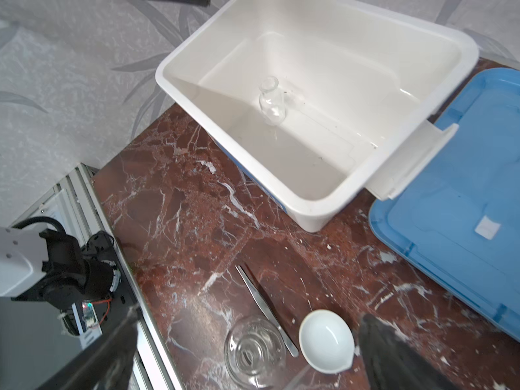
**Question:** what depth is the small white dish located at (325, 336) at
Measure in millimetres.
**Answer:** 288 millimetres

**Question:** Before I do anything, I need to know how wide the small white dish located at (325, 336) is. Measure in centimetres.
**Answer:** 6.6 centimetres

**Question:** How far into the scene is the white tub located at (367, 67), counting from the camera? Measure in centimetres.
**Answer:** 30.2 centimetres

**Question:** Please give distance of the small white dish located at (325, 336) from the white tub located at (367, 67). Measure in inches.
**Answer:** 13.5 inches

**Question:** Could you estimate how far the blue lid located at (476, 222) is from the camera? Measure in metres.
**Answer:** 0.296 metres

